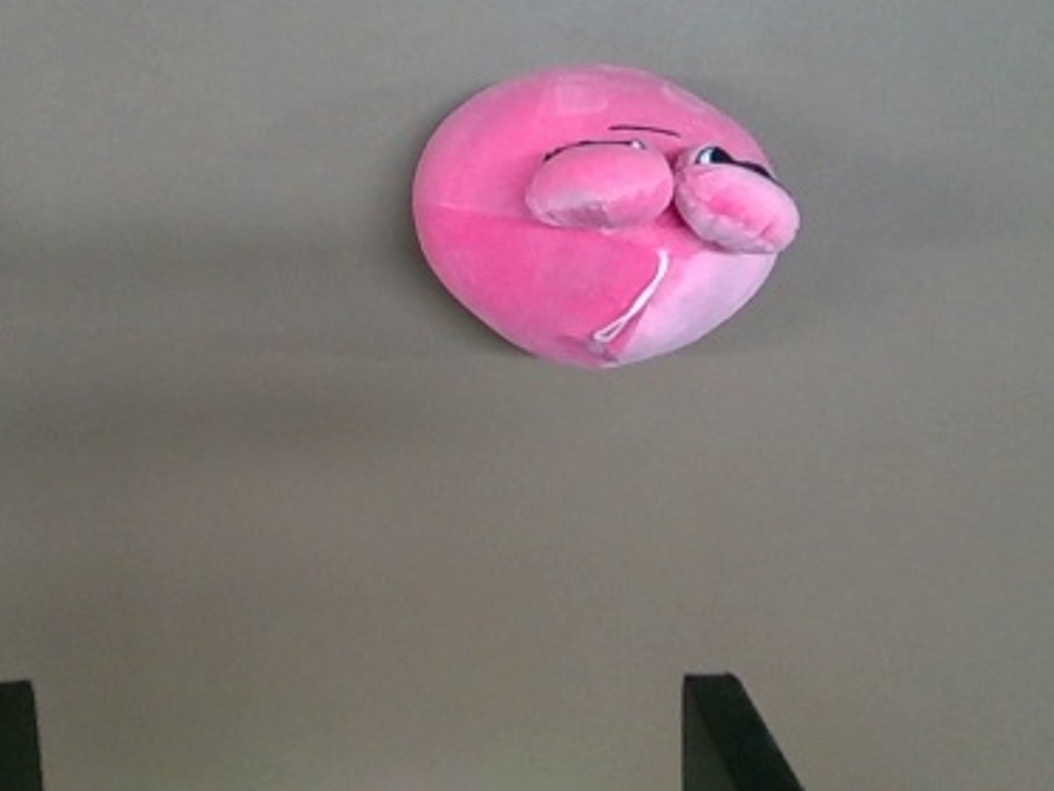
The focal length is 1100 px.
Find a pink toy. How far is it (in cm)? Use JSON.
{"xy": [600, 213], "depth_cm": 44.4}
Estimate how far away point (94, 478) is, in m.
0.684
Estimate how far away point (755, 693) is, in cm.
70.1
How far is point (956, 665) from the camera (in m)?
0.691
